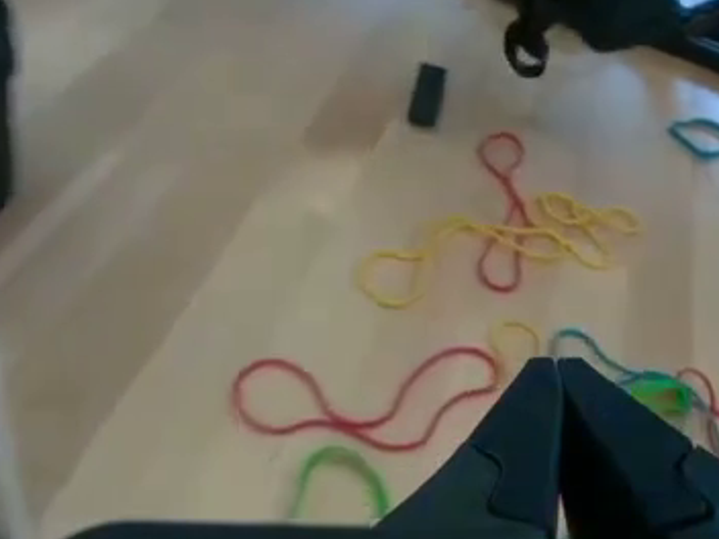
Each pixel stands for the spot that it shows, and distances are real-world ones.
Query: Let me check the distance from point 133,411 to point 274,1. A rough figure will do.
Result: Roughly 37 cm
Query: If I drew a straight line from point 697,62 to point 80,439, how long would it be? A rough figure will do.
Result: Roughly 61 cm
Query: Compute the depth of point 697,62 in camera coordinates. A rough figure will do.
Result: Roughly 61 cm
Query: Can you measure point 389,162 to point 121,84? A rough figure will do.
Result: Roughly 18 cm
Query: Which of point 133,411 and point 274,1 is the camera farther from?
Result: Point 274,1
